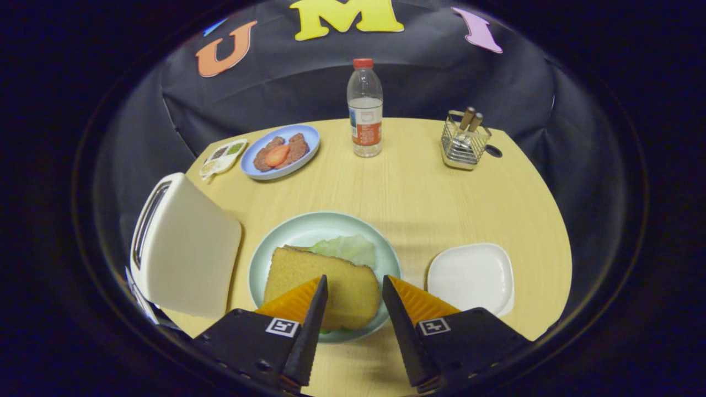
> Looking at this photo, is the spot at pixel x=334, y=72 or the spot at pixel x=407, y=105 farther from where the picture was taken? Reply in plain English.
The spot at pixel x=407, y=105 is further.
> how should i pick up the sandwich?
gently, keeping the layers together
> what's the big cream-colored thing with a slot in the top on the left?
it looks like a toaster.
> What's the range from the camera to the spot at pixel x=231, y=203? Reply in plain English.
Close to 315 mm.
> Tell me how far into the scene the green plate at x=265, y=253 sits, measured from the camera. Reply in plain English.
It's roughly 225 mm from the lens.
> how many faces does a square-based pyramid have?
five faces
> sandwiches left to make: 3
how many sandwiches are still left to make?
3 sandwiches
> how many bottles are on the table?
just one
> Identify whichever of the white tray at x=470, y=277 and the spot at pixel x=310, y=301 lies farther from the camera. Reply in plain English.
I'd go with the white tray at x=470, y=277.
